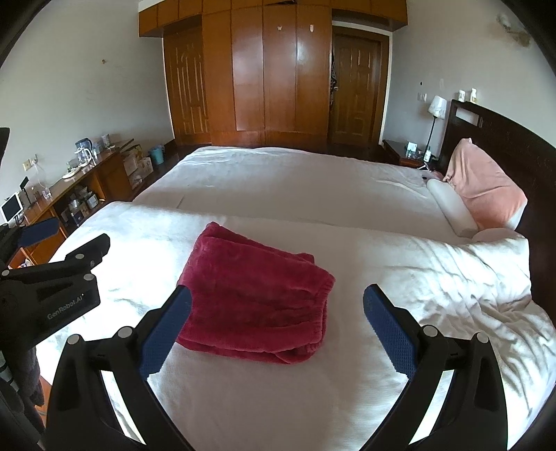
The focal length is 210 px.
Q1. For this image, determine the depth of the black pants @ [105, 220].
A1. The camera can't see the black pants from here.

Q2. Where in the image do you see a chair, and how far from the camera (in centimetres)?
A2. I don't see any chair in this image.

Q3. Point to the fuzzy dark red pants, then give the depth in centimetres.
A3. [257, 295], 40.1 cm

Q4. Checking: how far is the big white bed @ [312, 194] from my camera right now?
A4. 105.9 cm.

